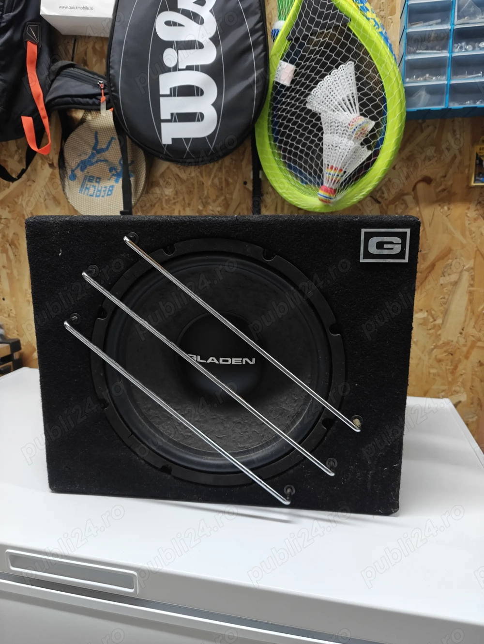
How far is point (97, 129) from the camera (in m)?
0.949
